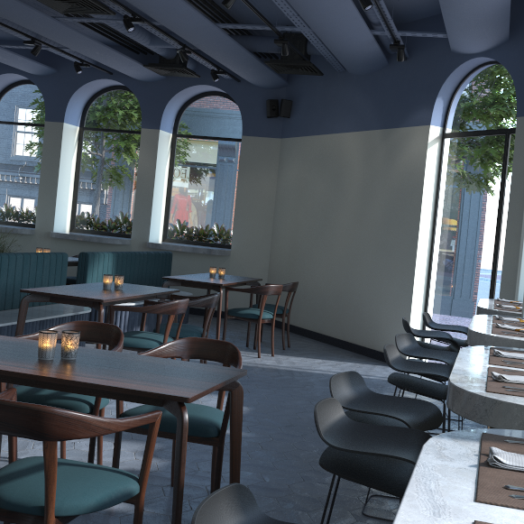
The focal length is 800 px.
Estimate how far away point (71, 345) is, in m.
3.452
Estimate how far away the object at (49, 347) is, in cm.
343.5
